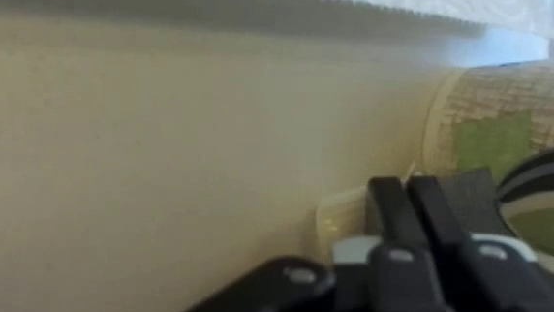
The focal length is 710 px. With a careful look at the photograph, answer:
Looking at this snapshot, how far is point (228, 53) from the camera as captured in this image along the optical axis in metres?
0.171

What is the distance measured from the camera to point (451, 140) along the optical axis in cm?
23.9

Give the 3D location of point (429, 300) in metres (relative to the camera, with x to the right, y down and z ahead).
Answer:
(0.023, 0.022, 0.108)

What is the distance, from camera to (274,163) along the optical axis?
0.189 meters

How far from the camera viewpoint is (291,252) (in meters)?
0.198

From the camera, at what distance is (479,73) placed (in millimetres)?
249

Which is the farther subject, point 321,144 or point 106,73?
point 321,144

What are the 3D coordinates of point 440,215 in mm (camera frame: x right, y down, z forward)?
(34, 12, 147)

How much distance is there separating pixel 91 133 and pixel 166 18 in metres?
0.030

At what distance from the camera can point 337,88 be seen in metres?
0.206

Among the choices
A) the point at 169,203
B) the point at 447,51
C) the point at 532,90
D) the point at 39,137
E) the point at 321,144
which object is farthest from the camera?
the point at 447,51

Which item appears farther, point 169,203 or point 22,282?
point 169,203

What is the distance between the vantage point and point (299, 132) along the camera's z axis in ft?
0.641

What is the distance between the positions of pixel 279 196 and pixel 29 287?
7.4cm

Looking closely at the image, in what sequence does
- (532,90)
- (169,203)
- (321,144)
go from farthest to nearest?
(532,90)
(321,144)
(169,203)

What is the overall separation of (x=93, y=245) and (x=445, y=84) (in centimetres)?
14.8

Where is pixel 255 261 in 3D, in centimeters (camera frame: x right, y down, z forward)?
(-0.6, 2.8, 18.8)

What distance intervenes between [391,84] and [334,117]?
31 millimetres

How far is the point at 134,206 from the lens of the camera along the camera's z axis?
155mm

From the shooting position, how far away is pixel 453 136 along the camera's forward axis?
23.8 centimetres

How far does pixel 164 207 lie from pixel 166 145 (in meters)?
0.014

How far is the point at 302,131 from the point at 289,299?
88 millimetres
